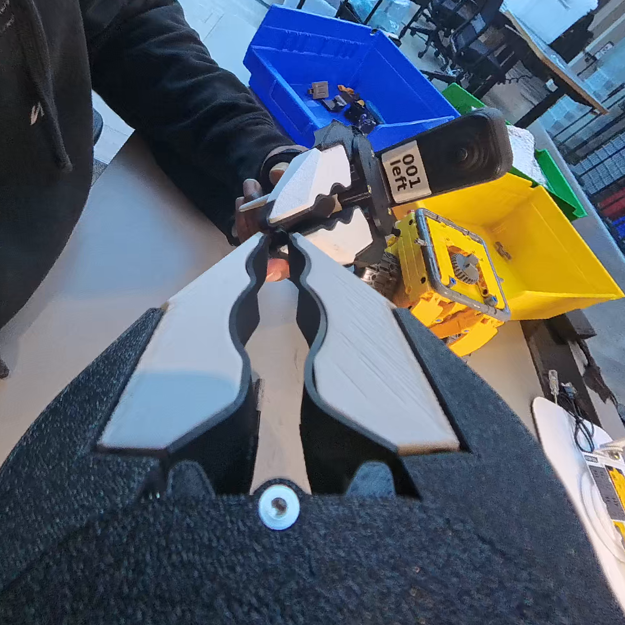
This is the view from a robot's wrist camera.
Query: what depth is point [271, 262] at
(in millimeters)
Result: 230
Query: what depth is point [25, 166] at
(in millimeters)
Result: 189
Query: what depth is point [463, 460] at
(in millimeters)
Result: 67
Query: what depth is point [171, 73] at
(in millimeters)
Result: 294
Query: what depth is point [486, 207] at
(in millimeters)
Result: 614
